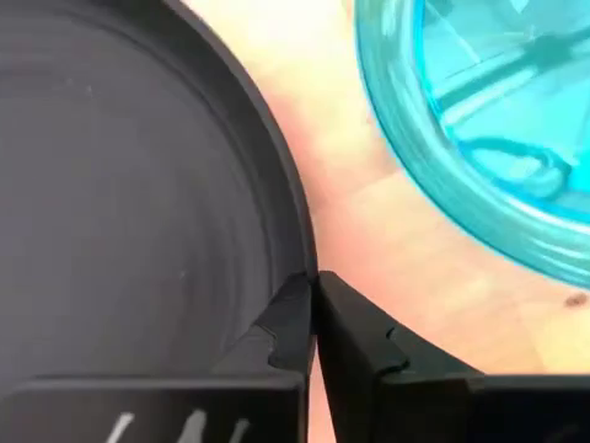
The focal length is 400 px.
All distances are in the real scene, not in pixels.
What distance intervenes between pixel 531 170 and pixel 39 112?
0.546ft

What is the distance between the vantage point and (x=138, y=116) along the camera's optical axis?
0.439 ft

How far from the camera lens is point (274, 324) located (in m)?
0.073

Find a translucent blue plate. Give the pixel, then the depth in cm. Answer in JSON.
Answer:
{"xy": [514, 123], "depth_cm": 12.8}

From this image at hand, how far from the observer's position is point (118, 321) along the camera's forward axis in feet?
0.455

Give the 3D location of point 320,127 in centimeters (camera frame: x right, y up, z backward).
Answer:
(0.8, 3.3, -14.0)

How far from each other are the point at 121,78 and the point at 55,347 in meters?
0.100

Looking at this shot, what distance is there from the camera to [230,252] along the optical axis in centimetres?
13.4

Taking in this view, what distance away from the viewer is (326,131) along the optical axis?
0.139 metres

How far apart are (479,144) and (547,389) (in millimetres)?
108

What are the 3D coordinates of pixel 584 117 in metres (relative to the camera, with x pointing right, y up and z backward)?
(0.088, 0.032, -0.125)

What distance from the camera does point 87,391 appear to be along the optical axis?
0.108ft

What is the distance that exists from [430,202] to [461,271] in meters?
0.024

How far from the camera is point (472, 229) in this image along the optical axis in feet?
0.427

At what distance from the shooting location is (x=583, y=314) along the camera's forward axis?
0.415 ft
